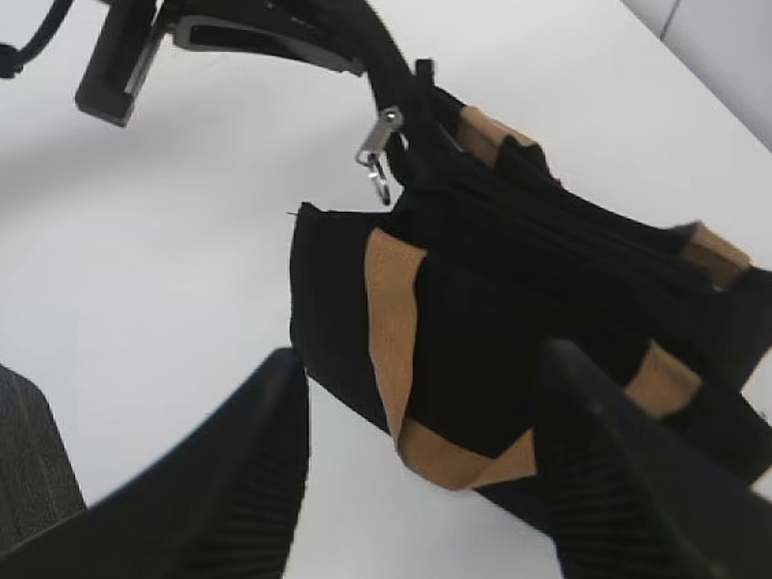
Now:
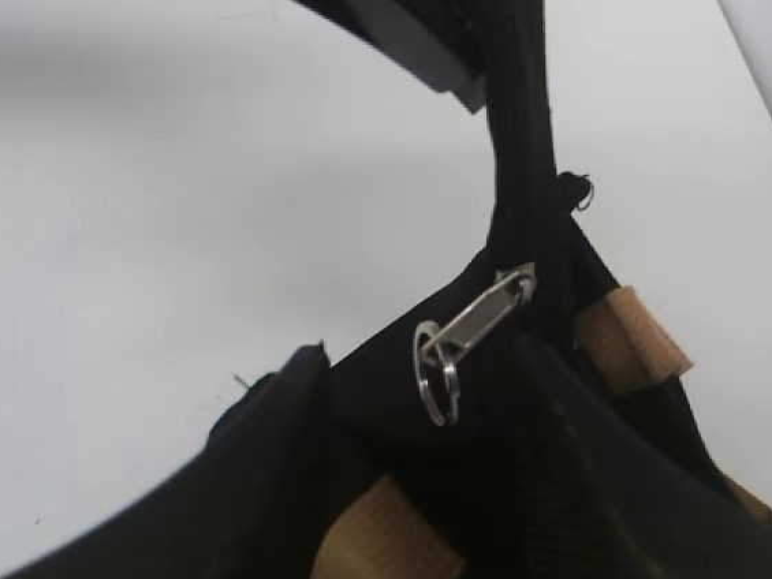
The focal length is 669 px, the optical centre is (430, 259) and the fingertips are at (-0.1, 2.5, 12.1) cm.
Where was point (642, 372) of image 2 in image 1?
[491, 145]
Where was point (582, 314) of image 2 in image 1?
[457, 131]
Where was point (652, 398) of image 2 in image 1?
[502, 158]
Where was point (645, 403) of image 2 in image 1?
[502, 164]
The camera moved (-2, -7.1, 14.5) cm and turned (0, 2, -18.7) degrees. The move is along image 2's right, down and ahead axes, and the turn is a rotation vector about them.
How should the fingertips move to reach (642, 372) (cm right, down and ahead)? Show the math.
Match in image 1: (491, 145)
Lens distortion: small
With the camera's turn undone = (491, 145) rotated by (0, -2, 18.7) degrees = (501, 167)
Shift in y = 167 − 372 = -205 px
Pixels from centre = 167 − 259 = -92 px
Depth = (focal length × move down − pixels from centre × move ahead) / shift = (669 × (-7.1) − (-92) × 14.5) / (-205) = (-4749.9 − (-1334)) / (-205) = -3415.9 / (-205) = 16.7 cm
Right of the camera = (x − centre x) × depth / focal length = (642 − 430) × 16.7 / 669 = 5.3 cm
Down from the camera = (y − centre y) × depth / focal length = (372 − 259) × 16.7 / 669 = 2.8 cm
From the fingertips = (right, down, depth) − fingertips = (5.3, 2.8, 16.7) − (-0.1, 2.5, 12.1) = (5.4, 0.3, 4.6) cm
Between the fingers? no
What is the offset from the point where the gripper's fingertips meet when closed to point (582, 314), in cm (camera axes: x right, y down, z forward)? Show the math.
Match in image 1: (457, 131)
Lens distortion: small
With the camera's turn undone = (457, 131) rotated by (0, -2, 18.7) degrees = (474, 143)
Shift in y = 143 − 314 = -171 px
Pixels from centre = 143 − 259 = -116 px
Depth = (focal length × move down − pixels from centre × move ahead) / shift = (669 × (-7.1) − (-116) × 14.5) / (-171) = (-4749.9 − (-1682)) / (-171) = -3067.9 / (-171) = 17.9 cm
Right of the camera = (x − centre x) × depth / focal length = (582 − 430) × 17.9 / 669 = 4.1 cm
Down from the camera = (y − centre y) × depth / focal length = (314 − 259) × 17.9 / 669 = 1.5 cm
From the fingertips = (right, down, depth) − fingertips = (4.1, 1.5, 17.9) − (-0.1, 2.5, 12.1) = (4.2, -1.0, 5.8) cm
Between the fingers? no
